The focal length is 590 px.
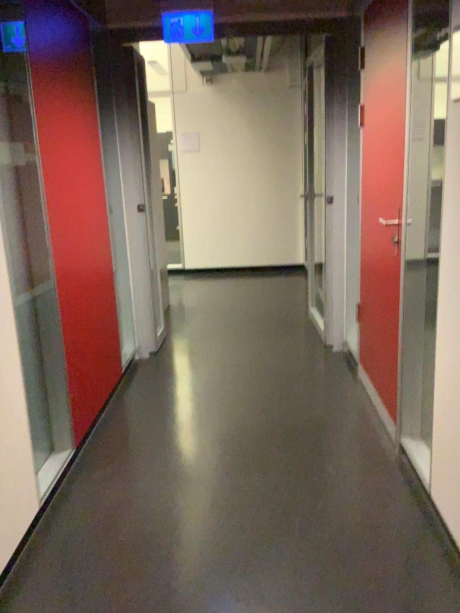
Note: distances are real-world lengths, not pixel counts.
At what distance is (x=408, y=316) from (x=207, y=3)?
2.42 meters

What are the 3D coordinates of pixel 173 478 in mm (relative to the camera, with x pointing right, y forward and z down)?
(-248, 2602, 754)

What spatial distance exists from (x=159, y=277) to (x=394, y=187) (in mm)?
2550

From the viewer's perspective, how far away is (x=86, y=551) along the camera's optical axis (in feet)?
7.02

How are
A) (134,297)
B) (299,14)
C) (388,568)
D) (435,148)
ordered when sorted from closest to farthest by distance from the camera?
(388,568) < (435,148) < (299,14) < (134,297)

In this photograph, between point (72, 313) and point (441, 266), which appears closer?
point (441, 266)

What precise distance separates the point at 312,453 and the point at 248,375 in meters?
1.14

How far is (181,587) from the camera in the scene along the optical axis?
1.93 metres

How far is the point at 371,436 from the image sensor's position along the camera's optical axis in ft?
9.55

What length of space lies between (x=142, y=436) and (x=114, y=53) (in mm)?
2444

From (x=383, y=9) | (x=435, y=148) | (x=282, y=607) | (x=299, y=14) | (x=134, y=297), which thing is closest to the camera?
(x=282, y=607)

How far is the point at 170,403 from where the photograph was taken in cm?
346

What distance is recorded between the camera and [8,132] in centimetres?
231

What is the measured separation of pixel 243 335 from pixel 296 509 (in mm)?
2454

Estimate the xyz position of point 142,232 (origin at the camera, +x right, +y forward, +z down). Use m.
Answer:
(-0.65, 4.44, -0.55)

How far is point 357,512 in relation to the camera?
2.30 metres

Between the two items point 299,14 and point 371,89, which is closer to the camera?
point 371,89

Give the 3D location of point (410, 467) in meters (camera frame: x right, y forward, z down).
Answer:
(0.79, 2.58, 0.70)

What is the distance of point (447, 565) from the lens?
199 cm

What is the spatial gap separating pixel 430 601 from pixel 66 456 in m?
1.66

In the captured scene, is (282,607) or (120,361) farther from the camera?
(120,361)

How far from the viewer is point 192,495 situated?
2464 mm

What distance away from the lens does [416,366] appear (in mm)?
2549
